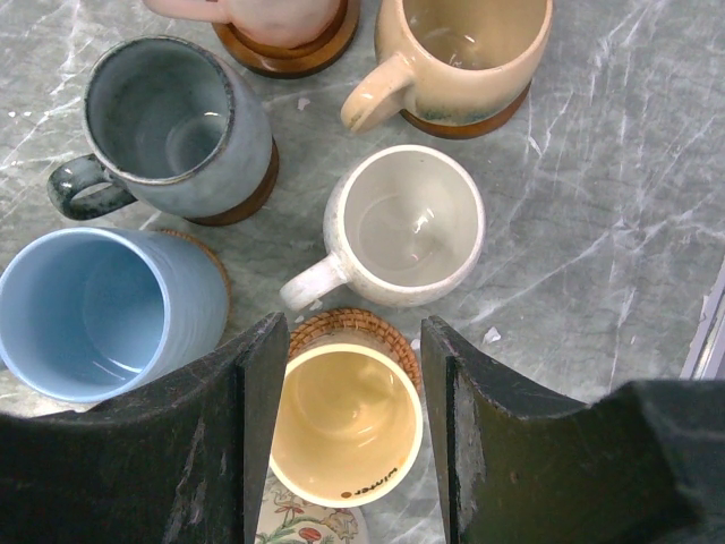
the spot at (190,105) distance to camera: 0.300 m
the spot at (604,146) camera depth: 0.334 m
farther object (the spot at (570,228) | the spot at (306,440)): The spot at (570,228)
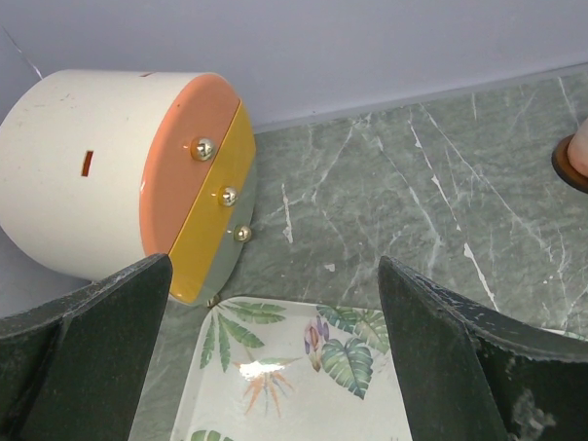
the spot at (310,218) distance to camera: 0.544 m
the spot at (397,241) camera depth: 0.511 m
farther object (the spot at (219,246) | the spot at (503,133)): The spot at (503,133)
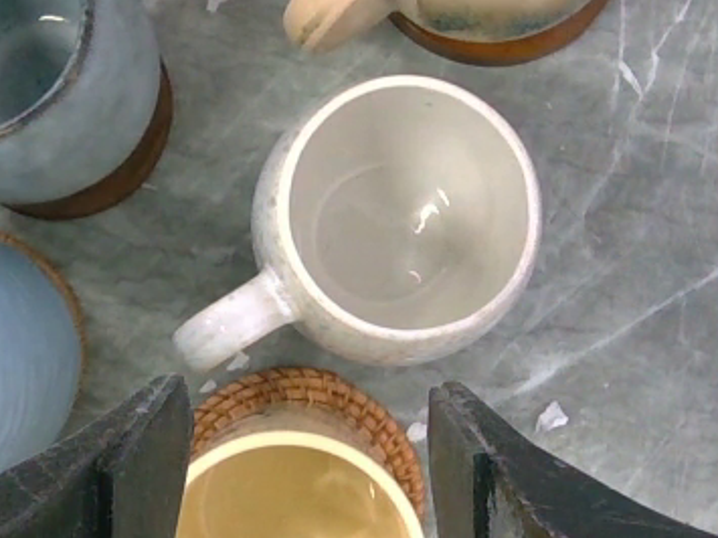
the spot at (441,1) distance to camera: 0.264 m
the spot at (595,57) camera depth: 0.337 m
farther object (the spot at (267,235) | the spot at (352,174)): The spot at (352,174)
